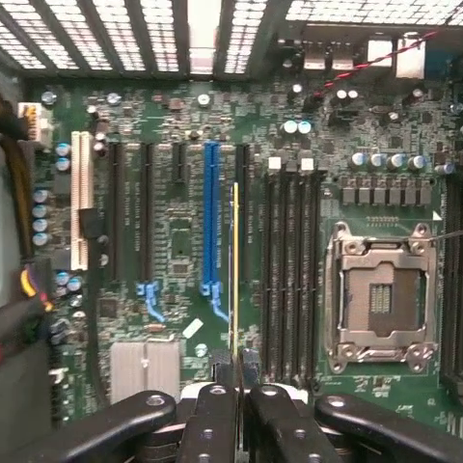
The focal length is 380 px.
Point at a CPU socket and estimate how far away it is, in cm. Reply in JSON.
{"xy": [379, 279], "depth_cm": 25.5}
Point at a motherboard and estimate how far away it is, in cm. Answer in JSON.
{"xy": [286, 200], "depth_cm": 25.1}
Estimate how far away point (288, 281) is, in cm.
25.4
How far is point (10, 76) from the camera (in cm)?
22.9
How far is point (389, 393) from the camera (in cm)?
26.2
